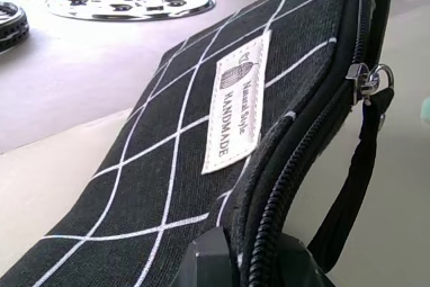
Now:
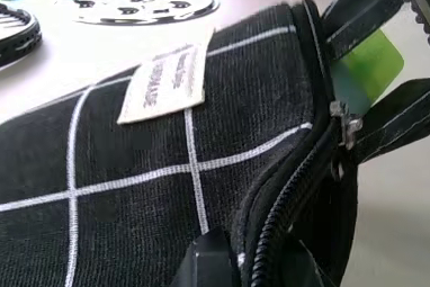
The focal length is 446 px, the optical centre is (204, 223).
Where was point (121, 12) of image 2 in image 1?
[113, 9]
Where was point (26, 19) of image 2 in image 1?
[13, 12]
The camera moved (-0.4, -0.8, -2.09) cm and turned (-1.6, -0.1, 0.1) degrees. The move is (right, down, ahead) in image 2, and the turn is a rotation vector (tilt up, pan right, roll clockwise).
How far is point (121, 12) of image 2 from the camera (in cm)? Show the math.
Same point in image 1: (113, 9)
Lens distortion: small
With the camera's turn undone = (113, 9) rotated by (1.6, 0.1, -0.1) degrees = (112, -6)
Parallax in y = -6 - 12 = -18 px
Pixels from centre = -6 - 223 = -229 px
Depth = (focal length * move down - pixels from centre * move ahead) / parallax = (446 * (-0.8) - (-229) * (-2.09)) / (-18) = (-356.8 - 478.61) / (-18) = -835.41 / (-18) = 46.4 cm
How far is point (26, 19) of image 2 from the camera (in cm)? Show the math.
Same point in image 1: (13, 12)
Lens distortion: too large to triangulate
Estimated depth: about 39.1 cm
